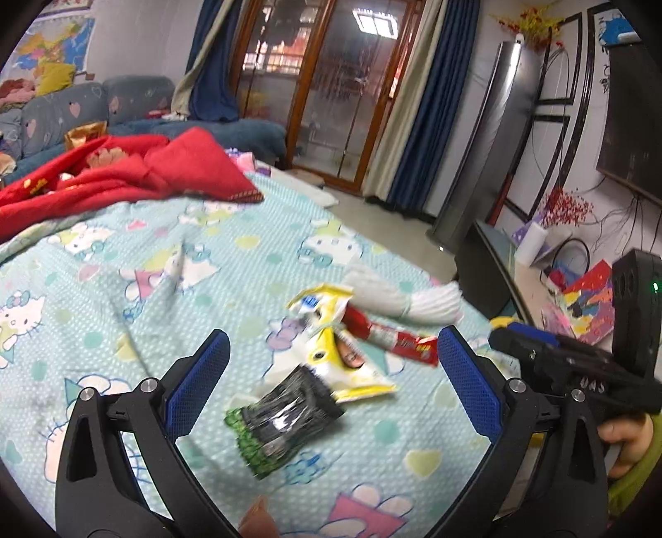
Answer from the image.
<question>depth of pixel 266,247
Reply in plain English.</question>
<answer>Approximately 31.4 cm.</answer>
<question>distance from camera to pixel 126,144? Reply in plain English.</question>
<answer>About 34.9 cm from the camera.</answer>
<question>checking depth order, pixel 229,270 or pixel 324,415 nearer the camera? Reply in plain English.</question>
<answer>I'd say pixel 324,415.</answer>
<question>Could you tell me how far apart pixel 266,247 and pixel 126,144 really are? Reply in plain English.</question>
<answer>roughly 40.1 cm</answer>
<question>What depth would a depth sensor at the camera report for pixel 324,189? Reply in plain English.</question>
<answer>Pixel 324,189 sits about 221.7 cm away.</answer>
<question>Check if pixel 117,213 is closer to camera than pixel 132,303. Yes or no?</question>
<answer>No.</answer>
